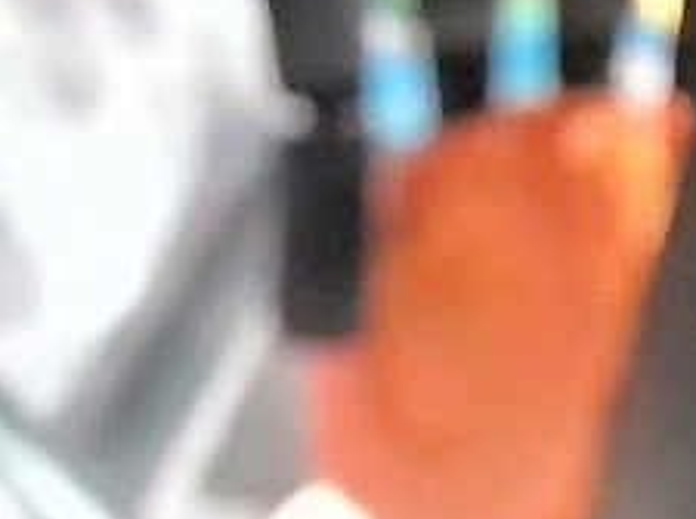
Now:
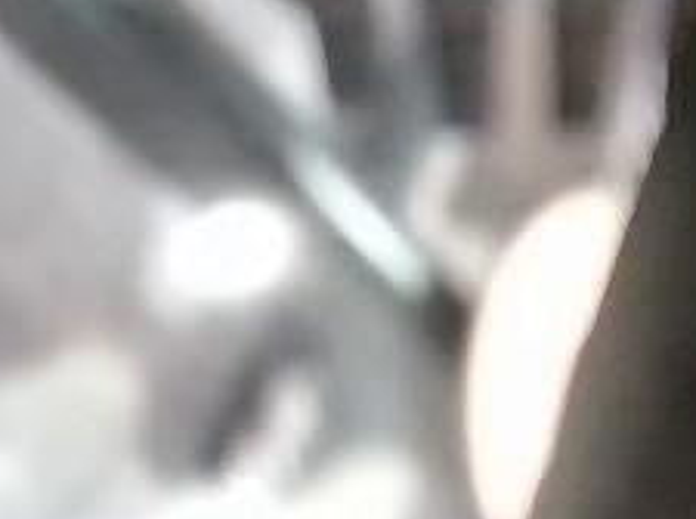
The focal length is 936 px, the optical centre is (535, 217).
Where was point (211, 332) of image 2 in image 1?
out of view
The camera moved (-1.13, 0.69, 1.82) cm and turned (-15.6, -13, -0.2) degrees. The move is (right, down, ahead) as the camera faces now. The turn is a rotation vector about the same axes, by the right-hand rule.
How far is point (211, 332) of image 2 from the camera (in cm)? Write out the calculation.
Match in image 1: out of view, so can't triangulate
Estimated depth ≈ 33.7 cm
